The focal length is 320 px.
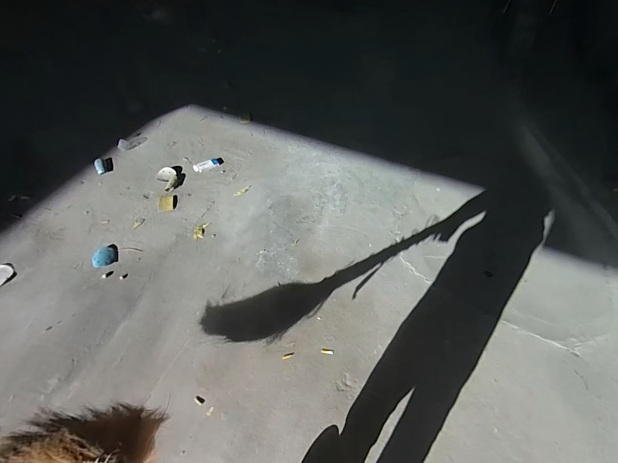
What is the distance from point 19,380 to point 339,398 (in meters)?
1.157

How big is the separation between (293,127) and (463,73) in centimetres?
108.4

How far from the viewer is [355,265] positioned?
5.186ft

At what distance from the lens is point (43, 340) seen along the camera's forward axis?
4.051 feet

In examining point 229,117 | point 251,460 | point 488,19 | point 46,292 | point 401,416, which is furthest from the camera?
point 229,117

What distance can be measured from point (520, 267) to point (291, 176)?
51.61 inches

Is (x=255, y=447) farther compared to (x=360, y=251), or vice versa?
(x=360, y=251)

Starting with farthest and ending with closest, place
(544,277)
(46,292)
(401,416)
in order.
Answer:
(544,277) > (46,292) > (401,416)

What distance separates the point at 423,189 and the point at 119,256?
1664mm

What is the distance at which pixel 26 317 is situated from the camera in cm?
128.4

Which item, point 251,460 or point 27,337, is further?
point 27,337

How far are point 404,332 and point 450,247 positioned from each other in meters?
0.556

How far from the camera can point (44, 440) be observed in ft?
2.642

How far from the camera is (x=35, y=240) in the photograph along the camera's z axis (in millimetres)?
1500

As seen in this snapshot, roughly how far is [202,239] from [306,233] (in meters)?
0.531

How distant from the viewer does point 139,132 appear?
2115 mm

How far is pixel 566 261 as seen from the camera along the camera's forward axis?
5.382 ft

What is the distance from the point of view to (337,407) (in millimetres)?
1212

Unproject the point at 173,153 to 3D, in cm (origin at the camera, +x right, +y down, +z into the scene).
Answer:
(-82.8, -48.1, 196.1)

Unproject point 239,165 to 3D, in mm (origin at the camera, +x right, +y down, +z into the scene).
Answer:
(-423, -402, 1952)

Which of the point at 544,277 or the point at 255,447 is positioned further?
the point at 544,277

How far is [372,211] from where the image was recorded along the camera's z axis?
1.792m

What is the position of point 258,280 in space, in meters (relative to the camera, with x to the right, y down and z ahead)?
(-0.239, 0.231, 1.504)
